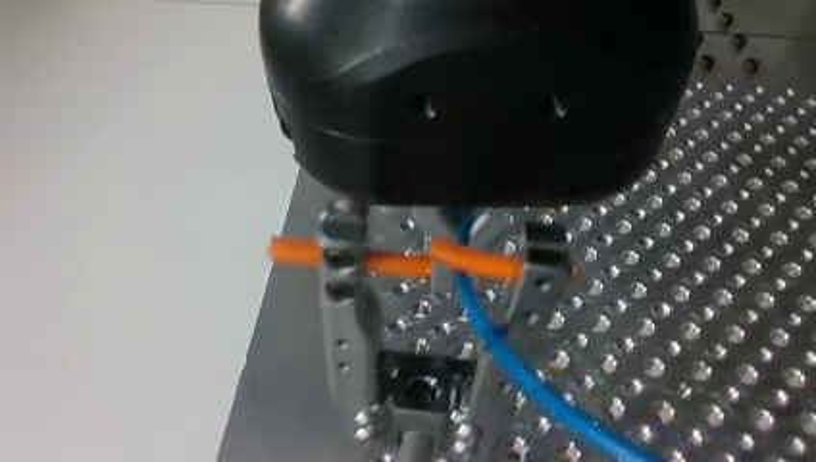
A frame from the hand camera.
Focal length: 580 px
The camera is 22.0cm above the table.
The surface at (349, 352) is 14.1cm above the table.
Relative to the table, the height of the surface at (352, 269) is 16.2cm.
